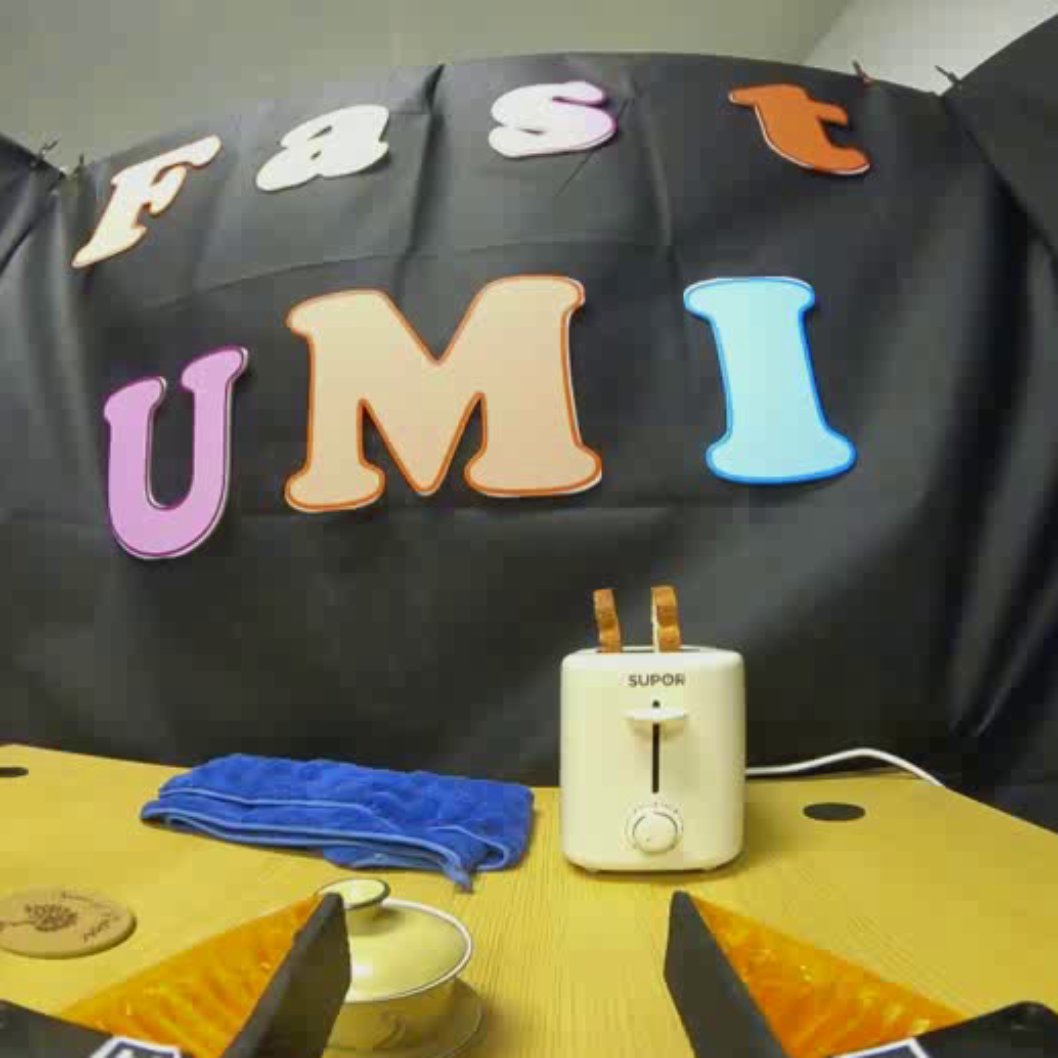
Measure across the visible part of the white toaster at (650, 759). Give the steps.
Physical size ≈ 12.5 cm
Edge pixels: (561, 759), (743, 759)
Size in pixels = 743 − 561 = 182 px
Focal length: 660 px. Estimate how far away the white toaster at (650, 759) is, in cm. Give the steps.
Depth = focal length × physical size / size in pixels = 660 × 12.5 / 182 = 45.3 cm
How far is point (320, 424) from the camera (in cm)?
74.7
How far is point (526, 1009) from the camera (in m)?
0.256
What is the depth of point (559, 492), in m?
0.737
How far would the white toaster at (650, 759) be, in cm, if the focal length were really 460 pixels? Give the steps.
Depth = focal length × physical size / size in pixels = 460 × 12.5 / 182 = 31.6 cm
